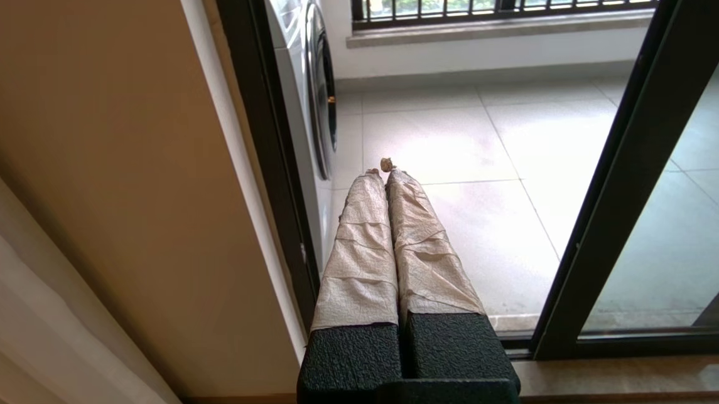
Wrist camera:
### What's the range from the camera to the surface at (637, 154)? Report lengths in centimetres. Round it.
63 centimetres

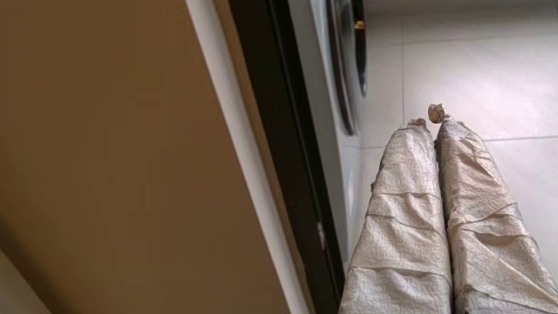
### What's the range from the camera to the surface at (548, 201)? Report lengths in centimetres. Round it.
131 centimetres

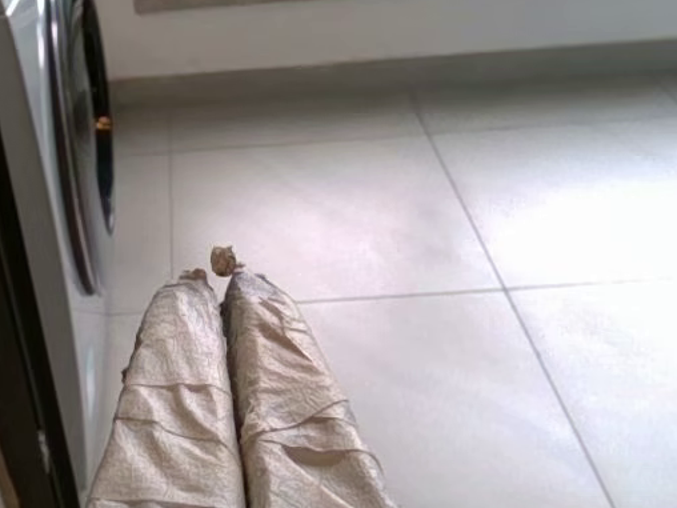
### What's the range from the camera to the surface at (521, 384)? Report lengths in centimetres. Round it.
151 centimetres

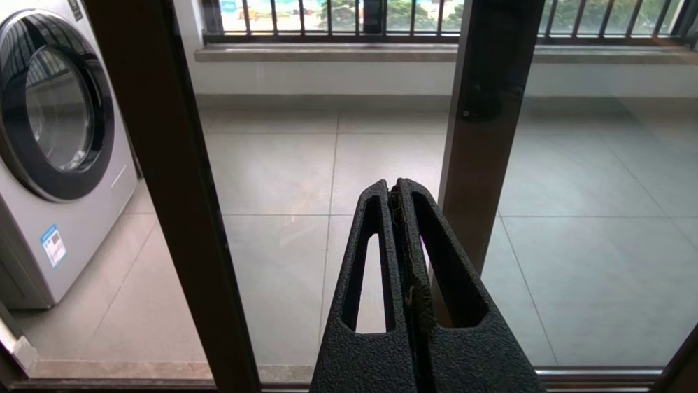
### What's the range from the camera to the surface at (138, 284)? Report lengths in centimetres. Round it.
133 centimetres

